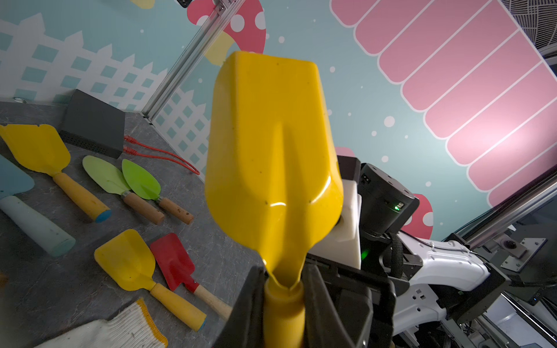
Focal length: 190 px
Input: If the gripper sweeps from the far left of the camera view to the far right, does it pass the red shovel near (173, 259) before or after passing its current position?
Output: before
Input: Putting the yellow shovel near (273, 183) and the red shovel near (173, 259) in a lunchbox without changing their sideways order in the image, on which side does the red shovel near (173, 259) end up: right or left?
Output: left
Input: Is the claim 'the red shovel near (173, 259) is nearer the camera than the yellow shovel near (273, 183)' false?
Output: yes
Input: Would the red shovel near (173, 259) need a longer hook than the yellow shovel near (273, 183) to pull it in to the camera?
Output: yes
Input: If a printer prints this photo starting from its bottom edge, which of the yellow shovel near (273, 183) or the red shovel near (173, 259) gets printed first?
Output: the red shovel
